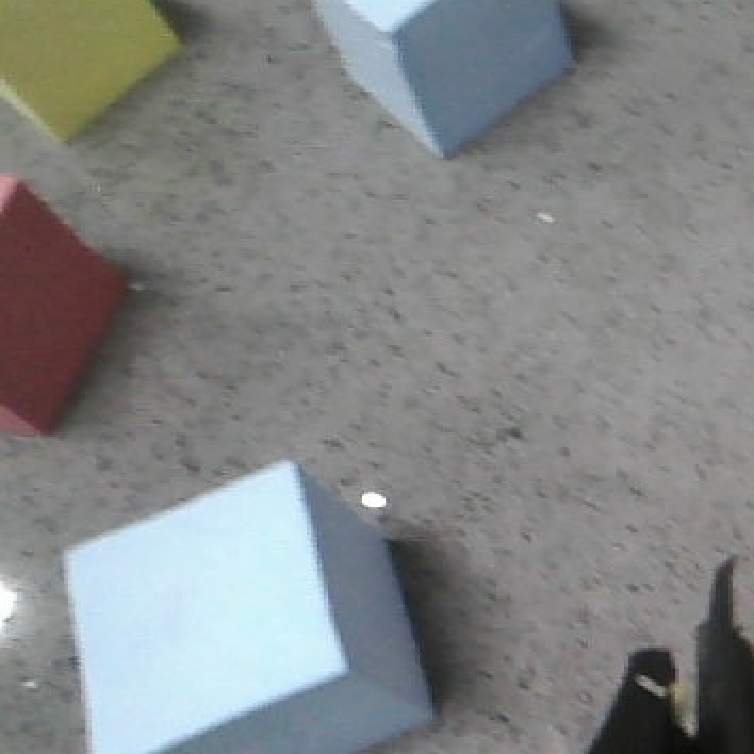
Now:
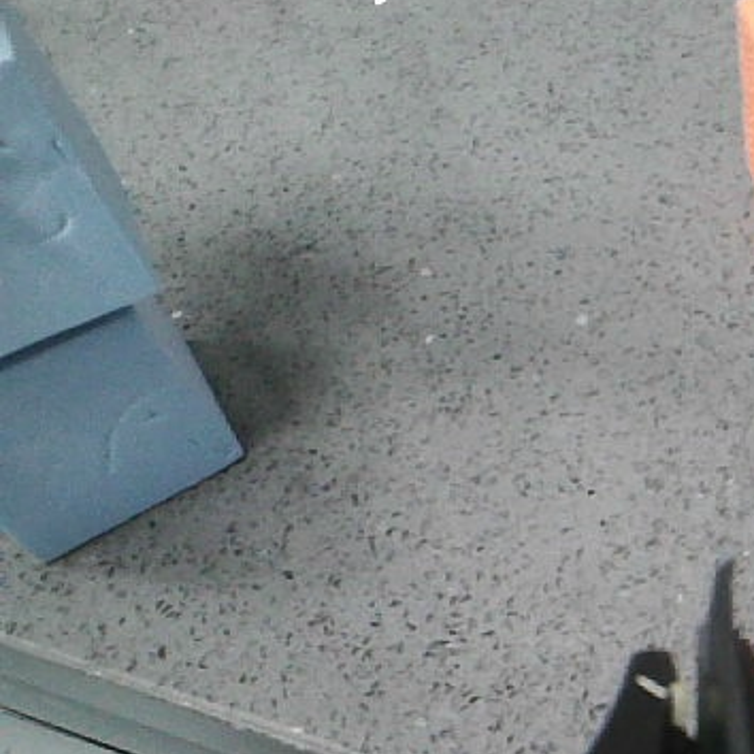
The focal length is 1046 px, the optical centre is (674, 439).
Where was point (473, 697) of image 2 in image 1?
out of view
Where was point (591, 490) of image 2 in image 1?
out of view
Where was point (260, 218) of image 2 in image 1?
[458, 372]
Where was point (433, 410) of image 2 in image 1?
hidden
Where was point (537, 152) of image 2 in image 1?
out of view
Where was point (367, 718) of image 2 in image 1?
out of view
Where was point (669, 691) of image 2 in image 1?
on the gripper
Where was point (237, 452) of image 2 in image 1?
[427, 713]
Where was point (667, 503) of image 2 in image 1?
out of view
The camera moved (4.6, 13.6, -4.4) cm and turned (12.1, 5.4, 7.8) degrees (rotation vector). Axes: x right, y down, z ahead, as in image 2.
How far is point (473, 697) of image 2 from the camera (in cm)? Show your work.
Match in image 1: out of view, so can't triangulate
Estimated depth ≈ 25.0 cm
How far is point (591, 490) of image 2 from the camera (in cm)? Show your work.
Match in image 1: out of view, so can't triangulate
Estimated depth ≈ 28.2 cm
